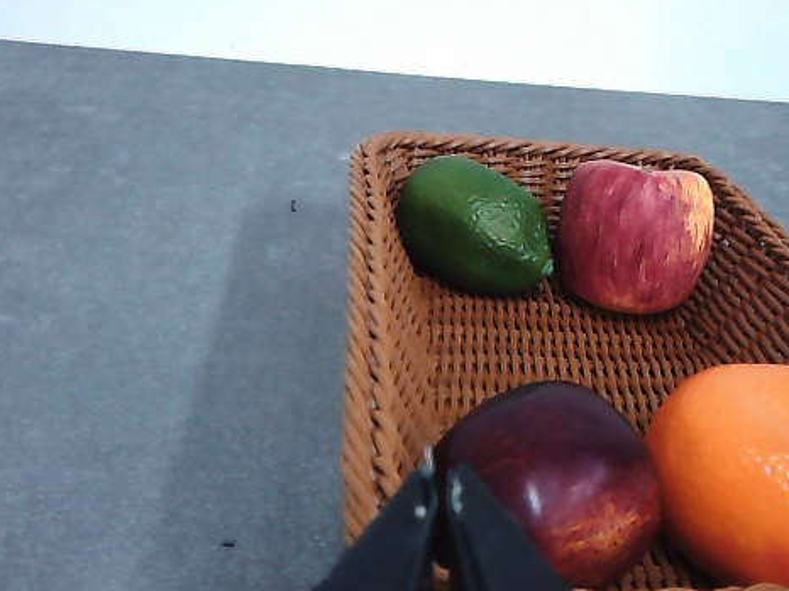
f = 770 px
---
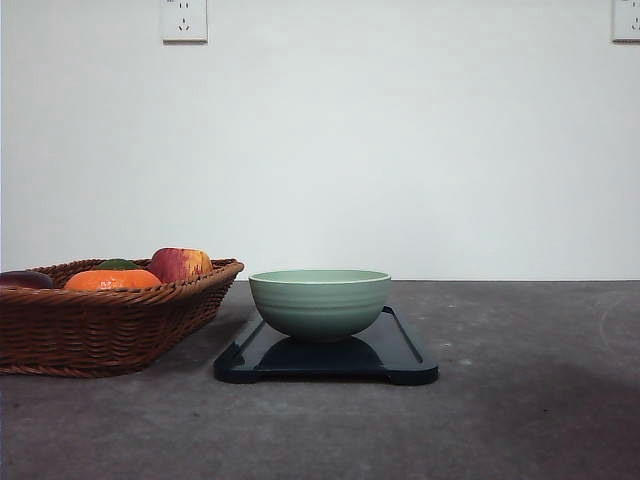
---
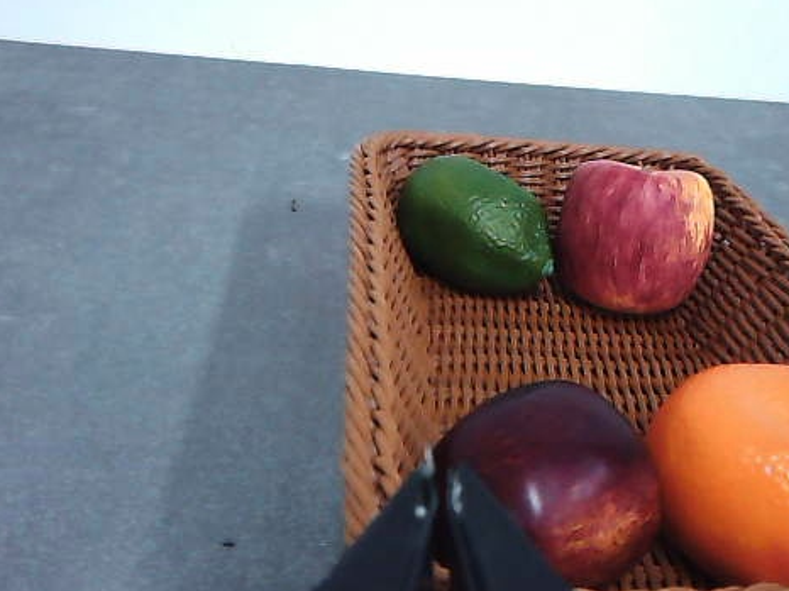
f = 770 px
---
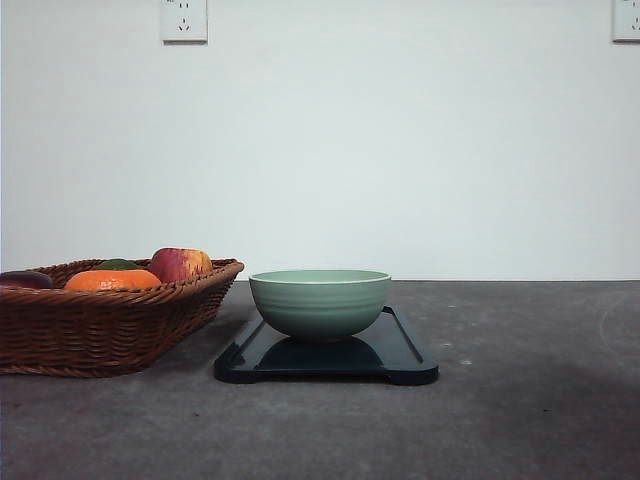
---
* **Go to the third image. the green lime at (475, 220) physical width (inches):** 3
